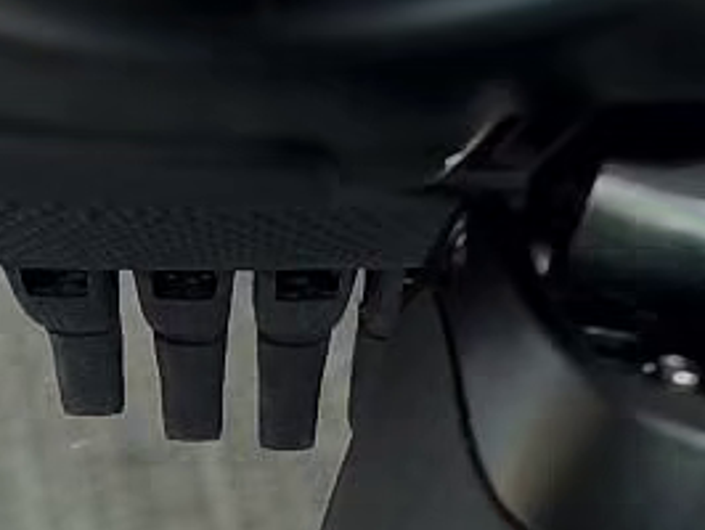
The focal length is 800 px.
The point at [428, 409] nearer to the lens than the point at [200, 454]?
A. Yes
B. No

A. Yes

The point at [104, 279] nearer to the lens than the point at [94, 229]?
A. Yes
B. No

B. No

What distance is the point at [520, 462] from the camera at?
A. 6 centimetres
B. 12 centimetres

A. 6 centimetres

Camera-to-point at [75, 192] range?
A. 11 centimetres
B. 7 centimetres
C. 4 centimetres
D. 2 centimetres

B. 7 centimetres

